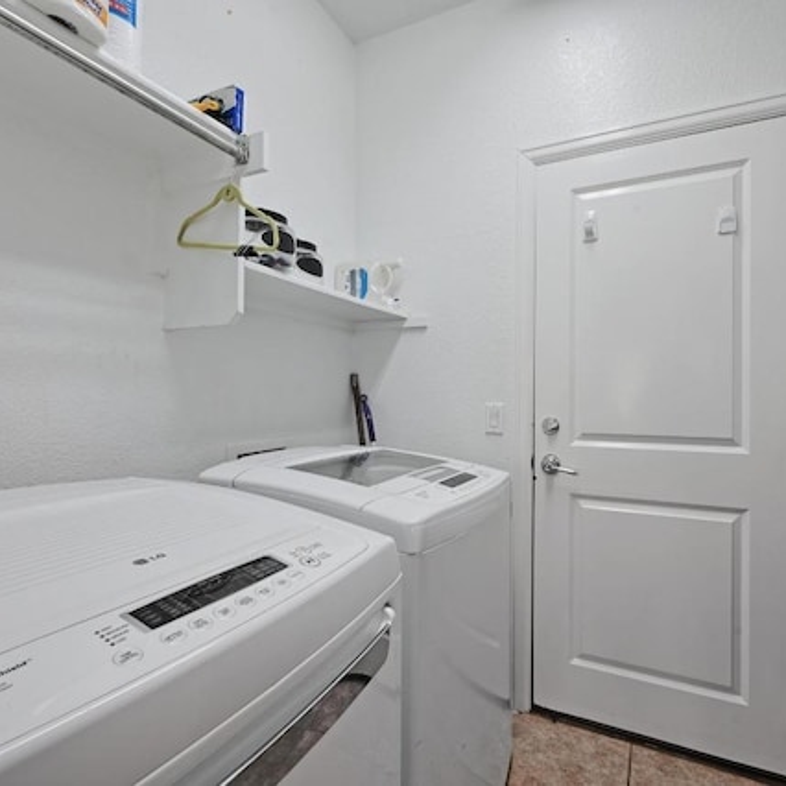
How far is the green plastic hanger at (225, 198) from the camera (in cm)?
114.0
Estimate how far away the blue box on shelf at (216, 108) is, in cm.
113.1
